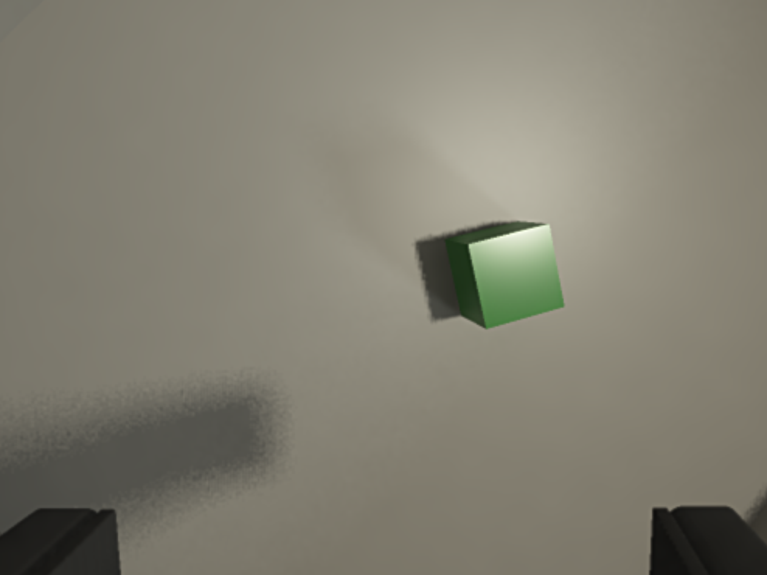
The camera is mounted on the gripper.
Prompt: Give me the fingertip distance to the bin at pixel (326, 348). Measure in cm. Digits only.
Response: 10.9

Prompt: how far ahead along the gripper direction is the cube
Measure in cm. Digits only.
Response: 9.7

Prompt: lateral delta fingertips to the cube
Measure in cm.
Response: right by 2.2

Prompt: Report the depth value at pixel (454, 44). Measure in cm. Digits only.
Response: 20.8

